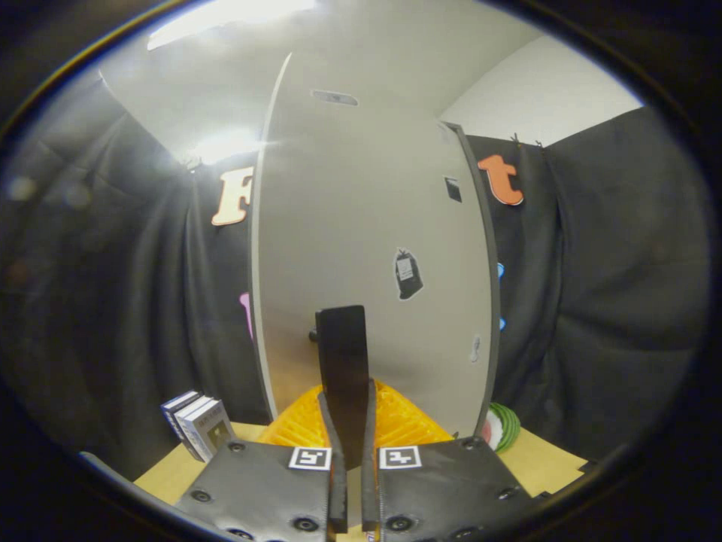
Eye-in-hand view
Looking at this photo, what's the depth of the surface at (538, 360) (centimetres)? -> I'd say 78.7 centimetres.
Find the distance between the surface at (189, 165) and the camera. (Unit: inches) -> Somewhere near 33.7 inches.
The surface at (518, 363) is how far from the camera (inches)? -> 31.3 inches, roughly.
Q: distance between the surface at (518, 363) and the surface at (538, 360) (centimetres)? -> Around 11.6 centimetres.
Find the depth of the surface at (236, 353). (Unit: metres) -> It's roughly 0.763 metres from the lens.
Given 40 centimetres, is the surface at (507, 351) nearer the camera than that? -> Nope.
